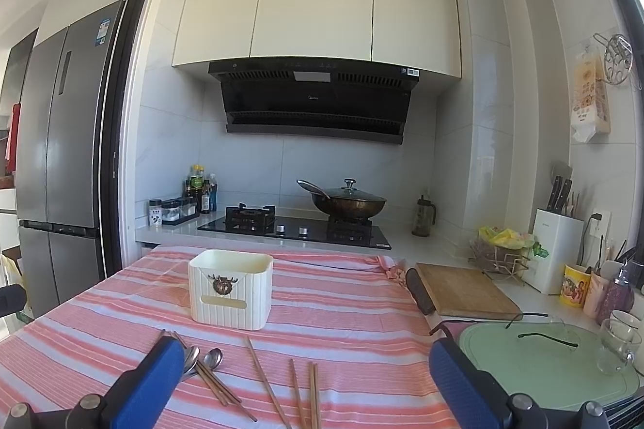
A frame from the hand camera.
If the wooden cutting board at (457, 291) slid sideways at a constant speed, which way, left or right, would get it out of the photo sooner?
Right
If a marble started at the green board at (497, 353) and rolled straight toward the left edge of the photo, would it cross the photo's centre line?
Yes
